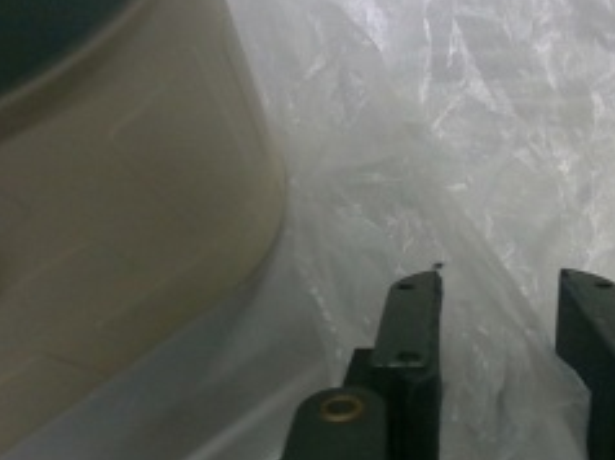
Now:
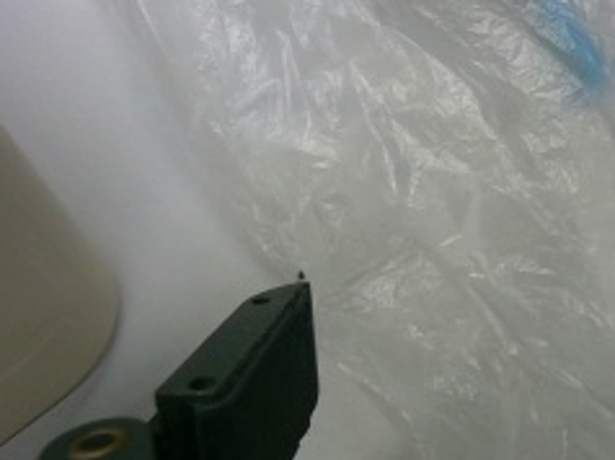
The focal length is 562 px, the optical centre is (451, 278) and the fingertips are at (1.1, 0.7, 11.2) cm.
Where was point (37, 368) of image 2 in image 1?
[213, 263]
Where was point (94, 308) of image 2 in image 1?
[268, 200]
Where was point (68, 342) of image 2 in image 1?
[248, 232]
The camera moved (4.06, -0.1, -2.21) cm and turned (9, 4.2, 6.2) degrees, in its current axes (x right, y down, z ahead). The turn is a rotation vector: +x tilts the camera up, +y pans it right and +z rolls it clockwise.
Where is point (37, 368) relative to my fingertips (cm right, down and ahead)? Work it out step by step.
Same point in image 1: (213, 263)
Lens distortion: small
Corrected for the turn = (213, 263) rotated by (-9, -4.2, -6.2) degrees = (164, 382)
Parallax in x = 164 - 37 = 127 px
Pixels from centre = 164 - 451 = -287 px
Depth = (focal length × move right - pixels from centre × move ahead) / parallax = (562 × 4.06 - (-287) × (-2.21)) / 127 = (2281.72 - 634.27) / 127 = 1647.45 / 127 = 13.0 cm
Right of the camera = (x - centre x) × depth / focal length = (37 - 451) × 13.0 / 562 = -9.6 cm
Down from the camera = (y - centre y) × depth / focal length = (368 - 278) × 13.0 / 562 = 2.1 cm
Offset = (right, down, depth) - fingertips = (-9.6, 2.1, 13.0) - (1.1, 0.7, 11.2) = (-10.7, 1.4, 1.8) cm
Is that point where the fingertips would close? no
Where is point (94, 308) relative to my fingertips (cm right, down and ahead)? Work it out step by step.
Same point in image 1: (268, 200)
Lens distortion: small
Corrected for the turn = (268, 200) rotated by (-9, -4.2, -6.2) degrees = (220, 311)
Parallax in x = 220 - 94 = 126 px
Pixels from centre = 220 - 451 = -231 px
Depth = (focal length × move right - pixels from centre × move ahead) / parallax = (562 × 4.06 - (-231) × (-2.21)) / 126 = (2281.72 - 510.51) / 126 = 1771.21 / 126 = 14.1 cm
Right of the camera = (x - centre x) × depth / focal length = (94 - 451) × 14.1 / 562 = -9.0 cm
Down from the camera = (y - centre y) × depth / focal length = (308 - 278) × 14.1 / 562 = 0.8 cm
Offset = (right, down, depth) - fingertips = (-9.0, 0.8, 14.1) - (1.1, 0.7, 11.2) = (-10.1, 0.1, 2.9) cm
Is that point where the fingertips would close? no
